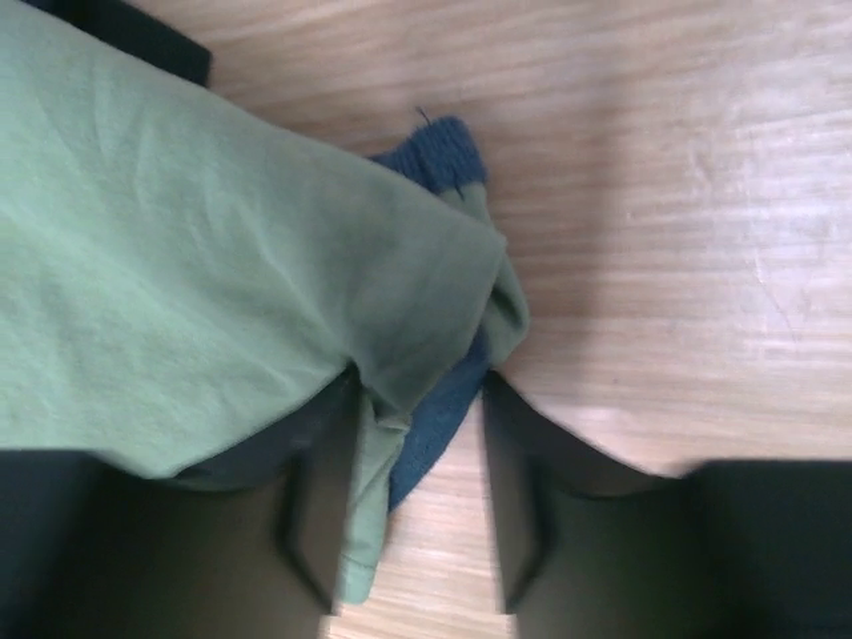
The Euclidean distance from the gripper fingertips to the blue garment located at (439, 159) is 6.2cm.
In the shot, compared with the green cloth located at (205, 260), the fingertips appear lower.
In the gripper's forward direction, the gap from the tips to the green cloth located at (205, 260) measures 2.8cm.
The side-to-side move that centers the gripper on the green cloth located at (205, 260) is 6.2cm to the left.
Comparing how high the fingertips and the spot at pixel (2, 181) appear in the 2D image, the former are lower.
